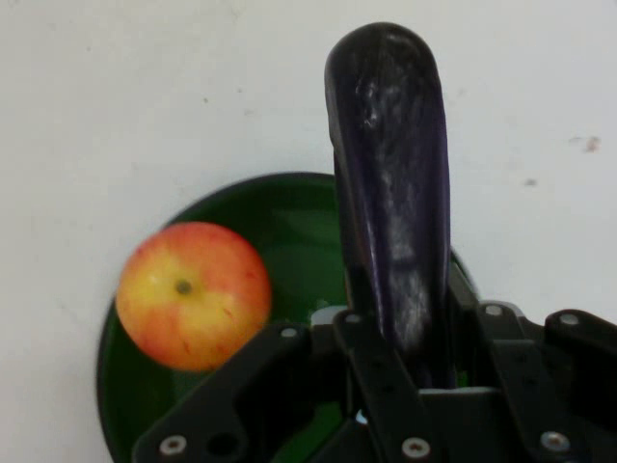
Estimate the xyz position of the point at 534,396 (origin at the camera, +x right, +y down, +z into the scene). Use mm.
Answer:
(41, 30, 106)

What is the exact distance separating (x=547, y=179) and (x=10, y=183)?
14.38 inches

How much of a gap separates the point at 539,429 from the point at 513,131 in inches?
12.66

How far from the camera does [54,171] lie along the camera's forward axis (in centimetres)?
41.5

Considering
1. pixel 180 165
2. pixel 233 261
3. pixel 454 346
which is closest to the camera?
pixel 454 346

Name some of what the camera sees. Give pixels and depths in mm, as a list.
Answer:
- green plate (288, 226): 368 mm
- red-and-yellow apple (192, 294): 303 mm
- eggplant (390, 194): 173 mm

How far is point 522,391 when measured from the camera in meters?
0.109

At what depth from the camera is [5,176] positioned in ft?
1.371

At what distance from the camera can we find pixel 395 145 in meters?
0.172

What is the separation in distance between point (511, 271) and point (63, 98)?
1.101 feet

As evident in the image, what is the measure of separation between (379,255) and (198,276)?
0.154 m

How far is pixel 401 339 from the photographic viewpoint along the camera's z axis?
17.1cm

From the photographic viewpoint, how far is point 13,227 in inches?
15.97

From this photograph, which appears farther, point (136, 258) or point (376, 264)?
point (136, 258)

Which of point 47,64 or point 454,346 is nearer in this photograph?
point 454,346

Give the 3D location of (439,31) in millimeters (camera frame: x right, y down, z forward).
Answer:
(92, -141, 414)

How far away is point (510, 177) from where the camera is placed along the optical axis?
0.379 meters

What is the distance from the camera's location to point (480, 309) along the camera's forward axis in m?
0.152
